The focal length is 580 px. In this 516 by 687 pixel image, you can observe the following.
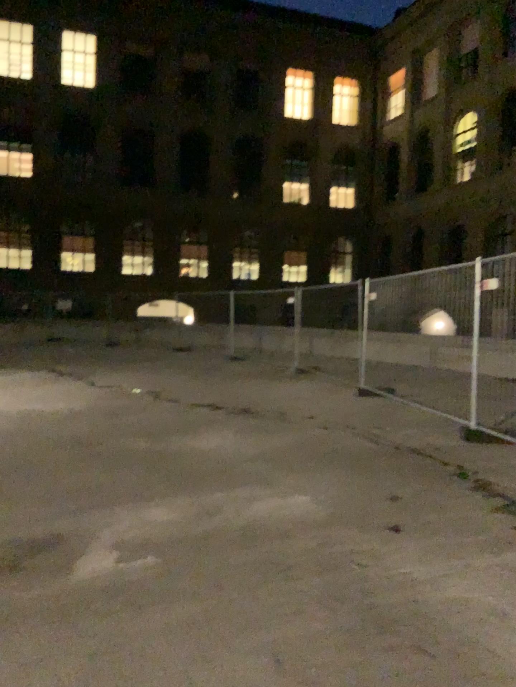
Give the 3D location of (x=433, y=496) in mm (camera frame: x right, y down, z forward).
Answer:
(1260, 1152, 4129)

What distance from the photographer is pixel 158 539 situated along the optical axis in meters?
3.25

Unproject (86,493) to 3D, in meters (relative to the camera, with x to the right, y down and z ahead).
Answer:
(-1.21, 1.11, 4.06)

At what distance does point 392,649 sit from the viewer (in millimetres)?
2174

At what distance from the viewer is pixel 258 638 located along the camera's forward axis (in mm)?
2242

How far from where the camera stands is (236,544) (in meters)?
3.18

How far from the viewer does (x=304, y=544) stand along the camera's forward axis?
319 centimetres

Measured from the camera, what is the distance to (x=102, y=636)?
2258mm

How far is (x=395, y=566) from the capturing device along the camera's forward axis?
9.60 feet

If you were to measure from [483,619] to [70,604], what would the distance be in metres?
1.77

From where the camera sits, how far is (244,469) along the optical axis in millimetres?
4738

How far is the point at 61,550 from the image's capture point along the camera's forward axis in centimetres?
310

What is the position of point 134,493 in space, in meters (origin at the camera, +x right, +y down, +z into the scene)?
(-0.87, 1.12, 4.07)

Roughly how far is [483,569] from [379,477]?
5.44ft
